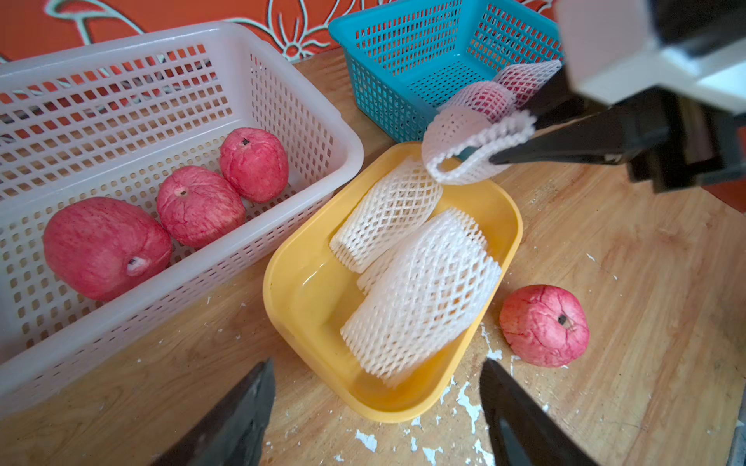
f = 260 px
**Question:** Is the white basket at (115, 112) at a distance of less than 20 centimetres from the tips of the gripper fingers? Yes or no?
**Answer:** no

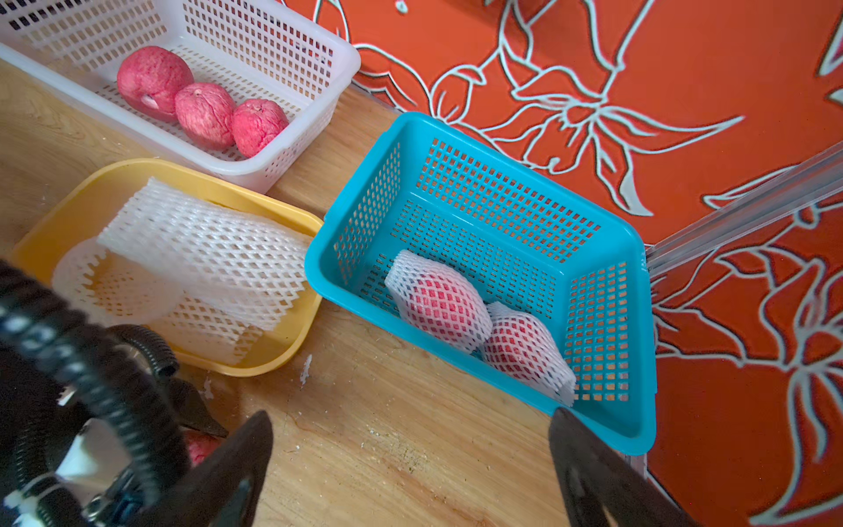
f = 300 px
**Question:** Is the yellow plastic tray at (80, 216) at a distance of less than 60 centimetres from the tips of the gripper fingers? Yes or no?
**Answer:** yes

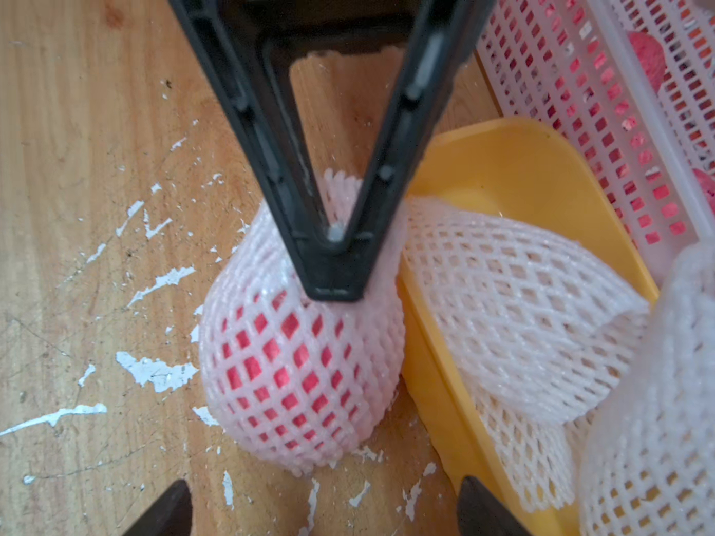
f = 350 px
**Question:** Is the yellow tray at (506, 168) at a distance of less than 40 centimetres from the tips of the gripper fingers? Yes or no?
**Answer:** yes

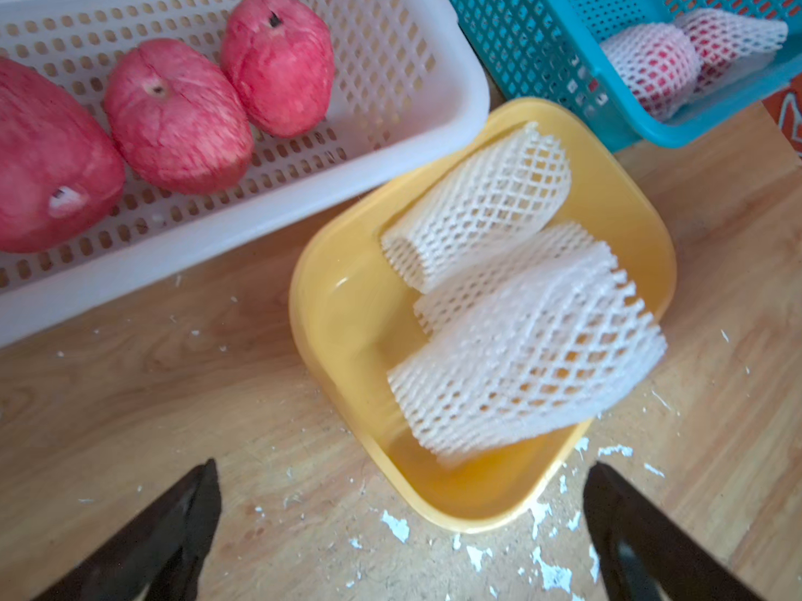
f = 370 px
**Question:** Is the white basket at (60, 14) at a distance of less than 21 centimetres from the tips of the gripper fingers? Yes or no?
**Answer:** no

